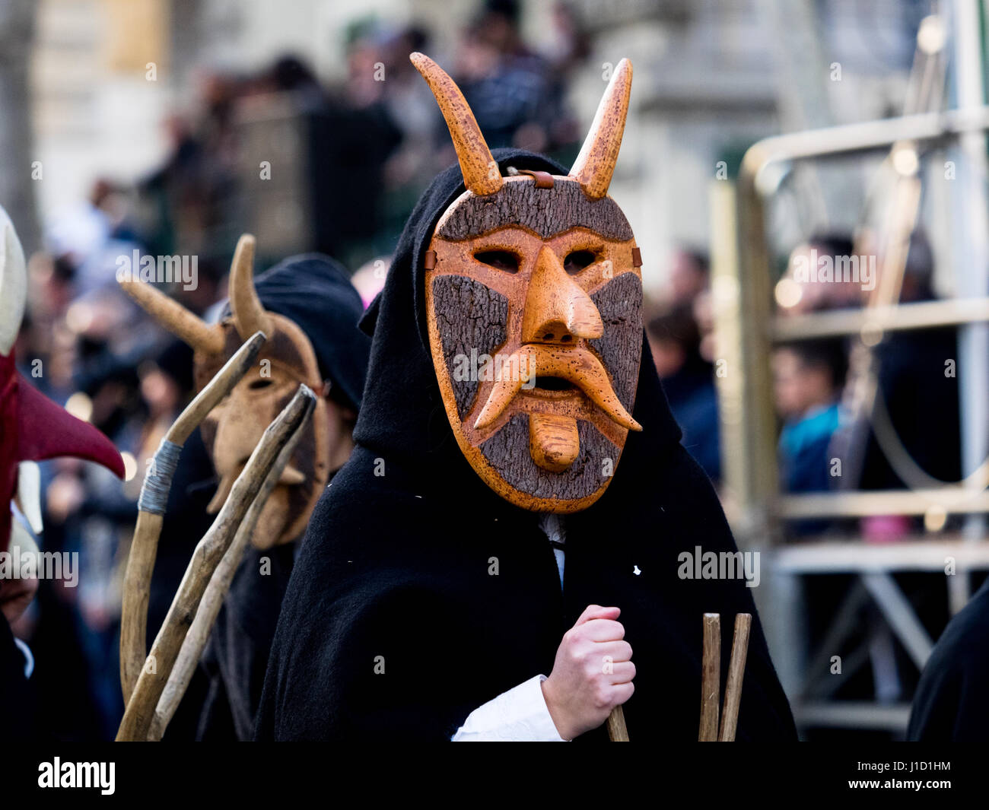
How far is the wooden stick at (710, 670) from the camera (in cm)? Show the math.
Endpoints: (713, 613), (708, 742)
Real span ≈ 21.1 cm
Apparent span = √((713 - 708)² + (742 - 613)²) = 129 px
Focal length ≈ 1540 px
Depth = focal length × real span / apparent span = 1540 × 21.1 / 129 = 251.9 cm
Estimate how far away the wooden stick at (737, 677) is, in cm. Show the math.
Endpoints: (744, 613), (726, 742)
Real span ≈ 21.5 cm
Apparent span = √((744 - 726)² + (742 - 613)²) = 130 px
Depth = focal length × real span / apparent span = 1540 × 21.5 / 130 = 254.7 cm
